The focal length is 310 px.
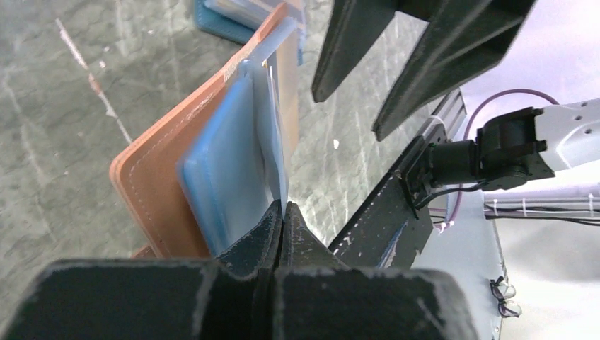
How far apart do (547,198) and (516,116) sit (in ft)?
1.297

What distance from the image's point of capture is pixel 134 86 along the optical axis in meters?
0.169

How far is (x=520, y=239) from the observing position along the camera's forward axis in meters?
0.902

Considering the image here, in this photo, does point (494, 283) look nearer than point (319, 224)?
No

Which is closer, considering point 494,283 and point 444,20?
point 444,20

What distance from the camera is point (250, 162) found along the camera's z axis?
0.130m

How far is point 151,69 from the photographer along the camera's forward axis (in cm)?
17.7

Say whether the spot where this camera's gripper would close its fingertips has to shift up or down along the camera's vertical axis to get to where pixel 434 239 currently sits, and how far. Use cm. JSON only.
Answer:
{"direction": "down", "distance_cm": 8.4}

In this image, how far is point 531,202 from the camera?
0.658 meters

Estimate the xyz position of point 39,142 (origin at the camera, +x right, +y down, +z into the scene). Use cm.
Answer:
(-11.7, -1.3, 13.6)

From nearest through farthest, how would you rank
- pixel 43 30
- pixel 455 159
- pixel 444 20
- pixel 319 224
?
pixel 444 20 → pixel 43 30 → pixel 319 224 → pixel 455 159

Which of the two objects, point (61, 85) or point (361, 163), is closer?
point (61, 85)

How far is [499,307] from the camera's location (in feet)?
2.360

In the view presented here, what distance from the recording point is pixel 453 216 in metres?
0.519

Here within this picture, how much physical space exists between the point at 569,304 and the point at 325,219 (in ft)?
3.542

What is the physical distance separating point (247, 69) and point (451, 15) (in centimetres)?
8.4

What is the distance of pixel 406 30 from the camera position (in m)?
0.473

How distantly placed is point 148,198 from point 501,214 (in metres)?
0.792

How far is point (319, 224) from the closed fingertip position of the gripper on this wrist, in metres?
0.129

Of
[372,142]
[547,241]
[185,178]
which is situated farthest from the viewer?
[547,241]

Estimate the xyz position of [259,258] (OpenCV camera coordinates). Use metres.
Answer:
(-0.010, 0.023, 0.080)

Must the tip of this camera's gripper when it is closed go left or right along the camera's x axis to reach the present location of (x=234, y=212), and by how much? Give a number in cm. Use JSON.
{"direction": "left", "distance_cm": 1.9}

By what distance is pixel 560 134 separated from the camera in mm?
329

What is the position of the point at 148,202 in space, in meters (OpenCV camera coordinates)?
(-0.046, 0.009, 0.093)

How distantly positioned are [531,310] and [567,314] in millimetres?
90

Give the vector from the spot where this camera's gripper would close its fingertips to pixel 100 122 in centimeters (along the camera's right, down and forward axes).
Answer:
(-9.6, -4.2, 0.5)

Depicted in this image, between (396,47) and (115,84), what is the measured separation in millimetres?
389
